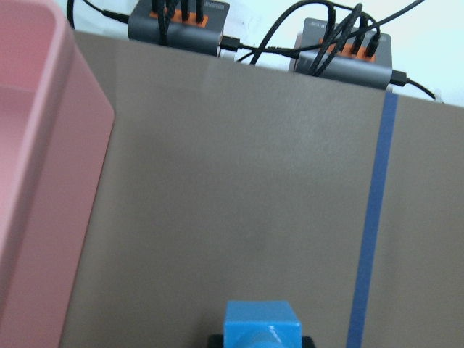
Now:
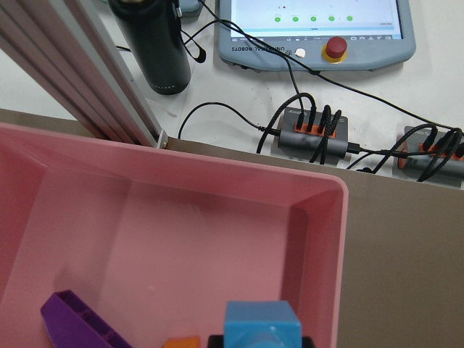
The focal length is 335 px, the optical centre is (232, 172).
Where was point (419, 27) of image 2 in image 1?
out of view
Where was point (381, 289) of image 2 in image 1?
[205, 220]
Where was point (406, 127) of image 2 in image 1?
[306, 20]
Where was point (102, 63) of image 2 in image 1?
out of view
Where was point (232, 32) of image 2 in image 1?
out of view
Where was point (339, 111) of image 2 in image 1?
out of view
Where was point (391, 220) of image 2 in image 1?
[234, 122]
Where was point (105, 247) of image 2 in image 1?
out of view
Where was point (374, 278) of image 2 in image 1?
[197, 203]
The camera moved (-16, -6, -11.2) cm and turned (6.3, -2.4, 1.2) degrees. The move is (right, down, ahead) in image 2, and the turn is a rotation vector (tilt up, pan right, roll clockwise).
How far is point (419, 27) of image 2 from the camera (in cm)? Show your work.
Match in image 1: out of view, so can't triangulate
Estimated depth ≈ 55.2 cm
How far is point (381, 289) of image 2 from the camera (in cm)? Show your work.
Match in image 1: (205, 220)
Lens distortion: small
Without the rotation = (205, 220) rotated by (-6.3, 2.4, -1.2) degrees = (220, 259)
Parallax in x = 220 - 381 = -161 px
Pixels from centre = 220 - 232 = -12 px
Depth = (focal length * move right - pixels from centre * move ahead) / parallax = (335 * (-16) - (-12) * (-11.2)) / (-161) = (-5360 - 134.4) / (-161) = -5494.4 / (-161) = 34.1 cm
